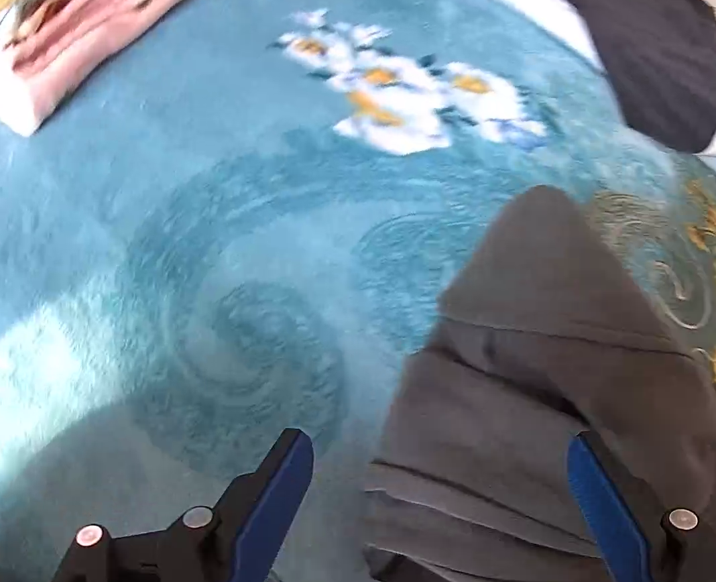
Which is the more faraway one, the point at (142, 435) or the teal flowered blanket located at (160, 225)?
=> teal flowered blanket located at (160, 225)
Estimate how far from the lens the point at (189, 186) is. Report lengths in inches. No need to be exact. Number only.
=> 9
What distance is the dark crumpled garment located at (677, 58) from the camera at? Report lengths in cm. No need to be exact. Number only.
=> 30
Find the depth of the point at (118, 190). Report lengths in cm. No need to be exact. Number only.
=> 22
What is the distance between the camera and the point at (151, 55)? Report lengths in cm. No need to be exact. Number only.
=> 26
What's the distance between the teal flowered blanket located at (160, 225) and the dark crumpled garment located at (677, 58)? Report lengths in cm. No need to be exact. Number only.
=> 50
